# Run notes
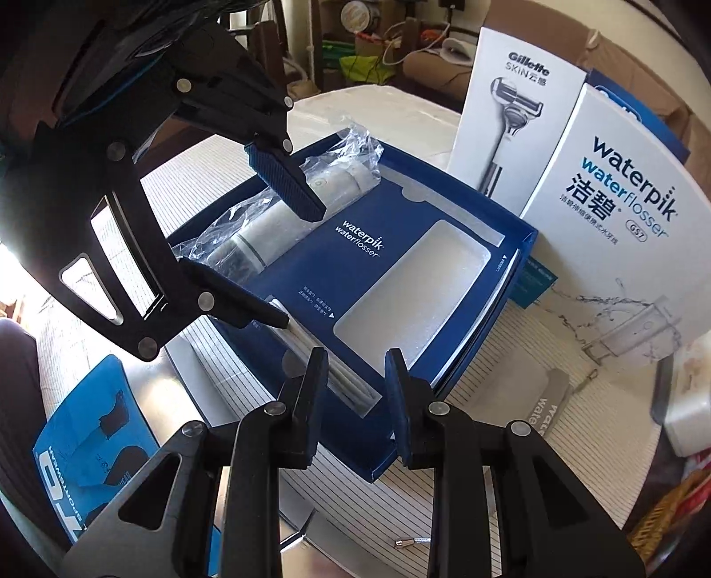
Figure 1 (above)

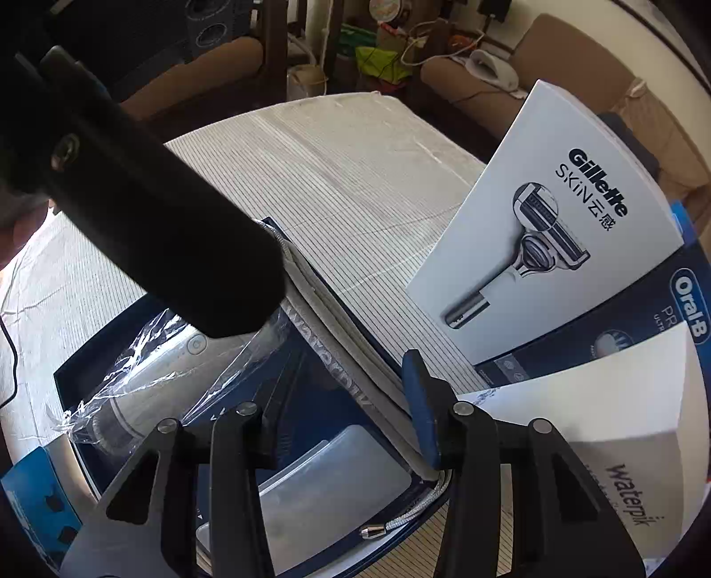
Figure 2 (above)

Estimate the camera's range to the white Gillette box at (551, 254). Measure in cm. 12 cm or so.
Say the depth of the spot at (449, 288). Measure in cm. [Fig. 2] Roughly 20 cm.
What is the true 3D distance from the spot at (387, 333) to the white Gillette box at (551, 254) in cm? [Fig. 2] Roughly 14 cm in a straight line.
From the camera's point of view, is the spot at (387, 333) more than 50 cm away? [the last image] nope
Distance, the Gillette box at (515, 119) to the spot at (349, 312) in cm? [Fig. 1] I get 23 cm.
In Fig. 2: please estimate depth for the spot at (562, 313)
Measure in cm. The spot at (562, 313) sits about 13 cm away.
